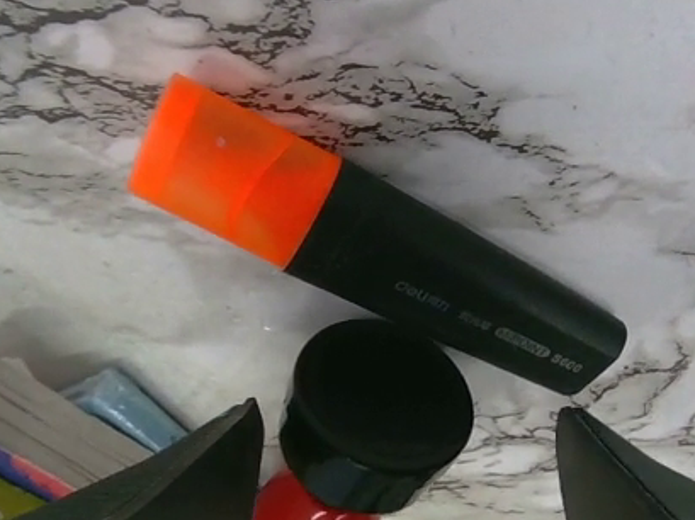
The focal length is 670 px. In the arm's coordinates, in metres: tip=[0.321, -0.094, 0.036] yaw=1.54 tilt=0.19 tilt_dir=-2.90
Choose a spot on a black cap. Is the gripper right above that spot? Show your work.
Black cap: pixel (378, 422)
Where the gripper would land: (408, 422)
Offset right in the image ~ -0.005 m
Offset up in the image ~ 0.010 m
Image right, in the arm's axes = (cos(yaw), sin(yaw)) = (cos(1.54), sin(1.54)) = (0.031, 1.000)
Image up, in the arm's axes = (-sin(yaw), cos(yaw)) = (-1.000, 0.031)
Move = offset right * image right + offset up * image up = -0.005 * (0.031, 1.000) + 0.010 * (-1.000, 0.031) = (-0.010, -0.005) m
Goal = tip + move = (0.321, -0.094) + (-0.010, -0.005) = (0.311, -0.099) m
Distance to move = sqrt((-0.010)**2 + (-0.005)**2) = 0.011 m
Lined up (within 0.02 m)? 0.011 < 0.02, so yes
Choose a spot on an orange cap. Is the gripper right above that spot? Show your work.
Orange cap: pixel (216, 163)
Where the gripper would land: (408, 422)
Offset right in the image ~ -0.033 m
Offset up in the image ~ 0.059 m
Image right, in the arm's axes = (cos(yaw), sin(yaw)) = (cos(1.54), sin(1.54)) = (0.031, 1.000)
Image up, in the arm's axes = (-sin(yaw), cos(yaw)) = (-1.000, 0.031)
Move = offset right * image right + offset up * image up = -0.033 * (0.031, 1.000) + 0.059 * (-1.000, 0.031) = (-0.060, -0.031) m
Goal = tip + move = (0.321, -0.094) + (-0.060, -0.031) = (0.261, -0.125) m
Distance to move = sqrt((-0.060)**2 + (-0.031)**2) = 0.068 m
Lined up (within 0.02 m)? 0.068 >= 0.02, so no
